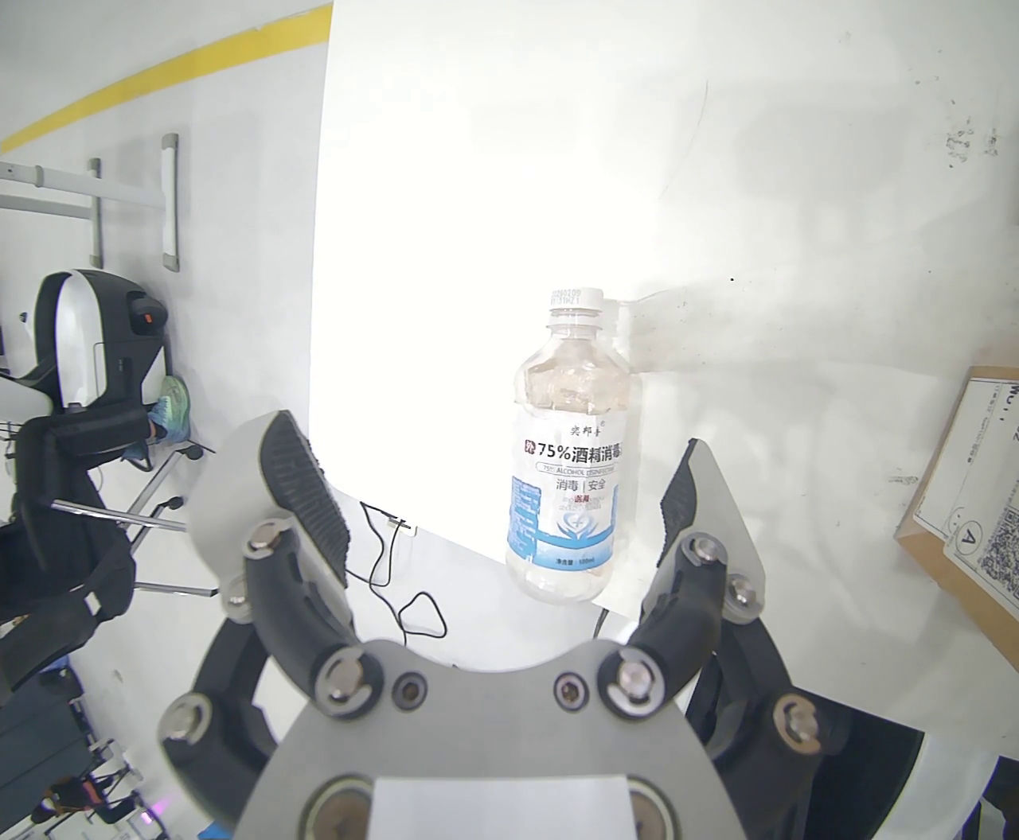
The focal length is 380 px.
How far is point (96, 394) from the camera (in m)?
1.267
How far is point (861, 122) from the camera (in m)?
0.165
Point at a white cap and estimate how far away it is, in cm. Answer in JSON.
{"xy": [564, 298], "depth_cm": 19.8}
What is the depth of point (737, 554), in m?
0.089
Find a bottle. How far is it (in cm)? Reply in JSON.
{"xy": [571, 389], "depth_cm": 19.7}
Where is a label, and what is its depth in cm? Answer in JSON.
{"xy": [568, 456], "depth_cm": 20.2}
